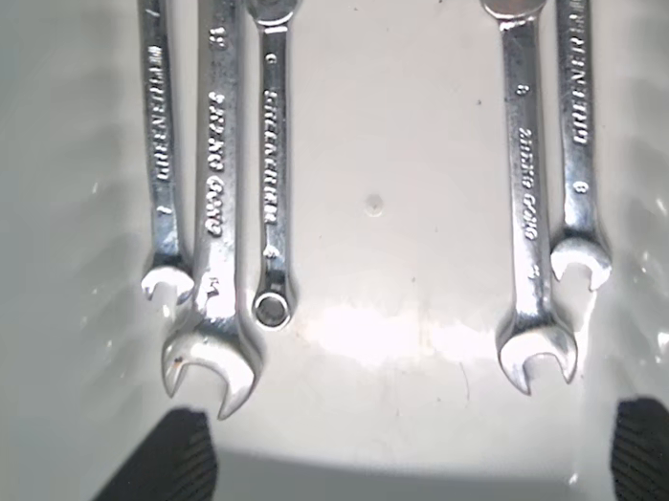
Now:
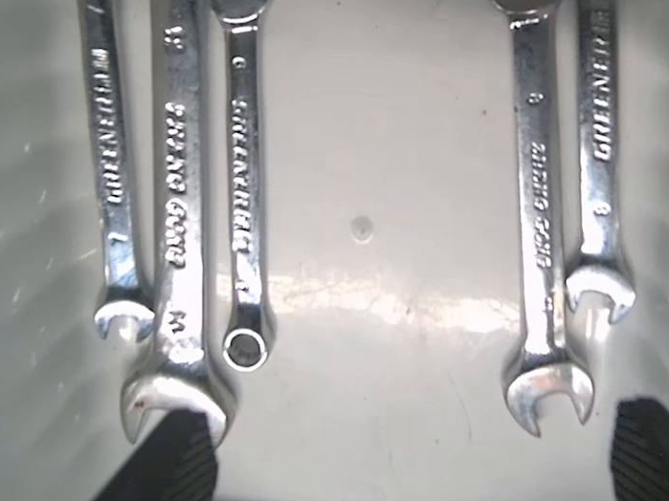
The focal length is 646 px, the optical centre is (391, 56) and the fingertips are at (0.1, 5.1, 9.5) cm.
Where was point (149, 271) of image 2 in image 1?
[190, 240]
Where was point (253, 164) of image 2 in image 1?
[281, 146]
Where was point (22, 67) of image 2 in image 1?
[90, 61]
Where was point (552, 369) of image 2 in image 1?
[540, 332]
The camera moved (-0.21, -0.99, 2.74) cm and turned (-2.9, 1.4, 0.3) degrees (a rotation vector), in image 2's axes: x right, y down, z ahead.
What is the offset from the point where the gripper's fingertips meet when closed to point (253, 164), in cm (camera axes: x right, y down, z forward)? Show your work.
In image 1: (281, 146)
Lens distortion: small
Corrected for the turn = (281, 146) rotated by (2.9, -1.4, -0.3) degrees = (266, 114)
Parallax in y = 114 - 164 = -50 px
Pixels from centre = 114 - 56 = 58 px
Depth = (focal length * move down - pixels from centre * move ahead) / parallax = (646 * (-0.99) - 58 * 2.74) / (-50) = (-639.54 - 158.92) / (-50) = -798.46 / (-50) = 16.0 cm
Right of the camera ≈ -3.4 cm
Down from the camera ≈ 2.5 cm
Offset = (right, down, depth) - fingertips = (-3.4, 2.5, 16.0) - (0.1, 5.1, 9.5) = (-3.5, -2.6, 6.5) cm
If I closed now, would that point be between the fingertips? no
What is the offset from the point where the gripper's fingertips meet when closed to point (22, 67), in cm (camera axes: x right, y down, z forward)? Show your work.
In image 1: (90, 61)
Lens distortion: small
Corrected for the turn = (90, 61) rotated by (2.9, -1.4, -0.3) degrees = (70, 30)
Parallax in x = 70 - 22 = 48 px
Pixels from centre = 70 - 391 = -321 px
Depth = (focal length * move right - pixels from centre * move ahead) / parallax = (646 * (-0.21) - (-321) * 2.74) / 48 = (-135.66 - (-879.54)) / 48 = 743.88 / 48 = 15.5 cm
Right of the camera = (x - centre x) * depth / focal length = (22 - 391) * 15.5 / 646 = -8.9 cm
Down from the camera = (y - centre y) * depth / focal length = (67 - 56) * 15.5 / 646 = 0.3 cm
Offset = (right, down, depth) - fingertips = (-8.9, 0.3, 15.5) - (0.1, 5.1, 9.5) = (-9.0, -4.8, 6.0) cm
If I closed now, would that point be between the fingertips? no
